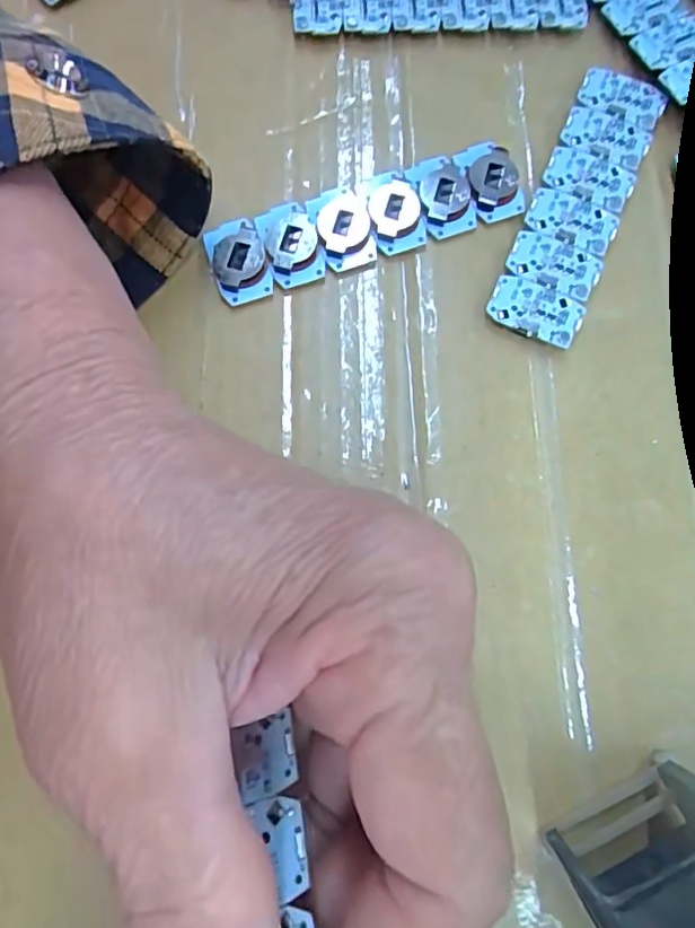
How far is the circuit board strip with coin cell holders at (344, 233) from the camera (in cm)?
21.0
